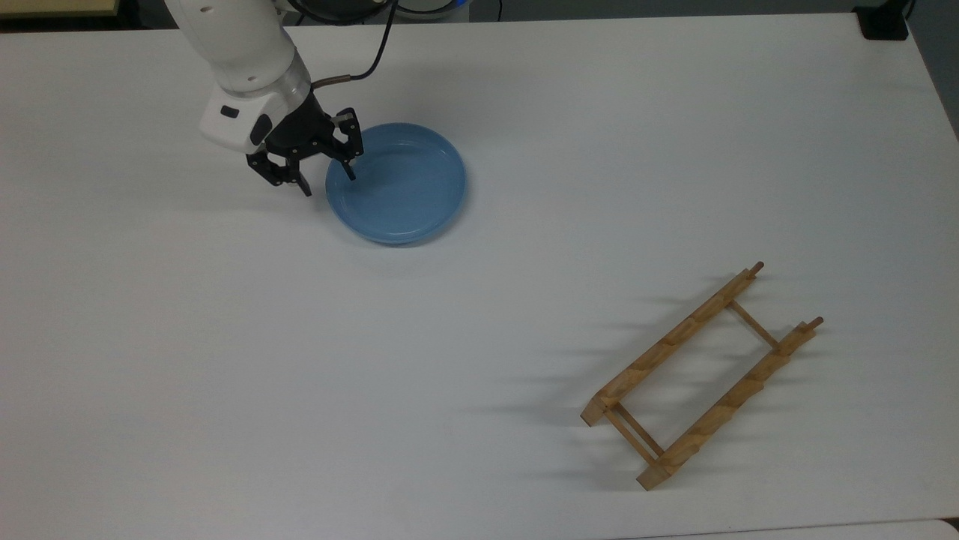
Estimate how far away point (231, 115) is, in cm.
68.5
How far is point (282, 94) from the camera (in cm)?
68.9
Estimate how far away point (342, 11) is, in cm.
64.3
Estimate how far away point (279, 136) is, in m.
0.748
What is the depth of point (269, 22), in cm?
63.2
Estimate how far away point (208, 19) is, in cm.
59.1
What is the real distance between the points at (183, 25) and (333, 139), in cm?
25.1
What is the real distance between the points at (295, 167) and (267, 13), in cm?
23.1
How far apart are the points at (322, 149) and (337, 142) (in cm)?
3.9
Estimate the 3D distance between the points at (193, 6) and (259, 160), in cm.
24.1
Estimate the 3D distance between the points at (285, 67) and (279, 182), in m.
0.202
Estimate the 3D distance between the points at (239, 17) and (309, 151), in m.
0.233
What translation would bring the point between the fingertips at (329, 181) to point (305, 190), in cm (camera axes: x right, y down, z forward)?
-2.8, 1.4, -1.7
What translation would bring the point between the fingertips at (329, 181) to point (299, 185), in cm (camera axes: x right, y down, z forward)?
-3.4, 0.9, -2.3
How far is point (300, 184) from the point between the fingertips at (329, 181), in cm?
4.3
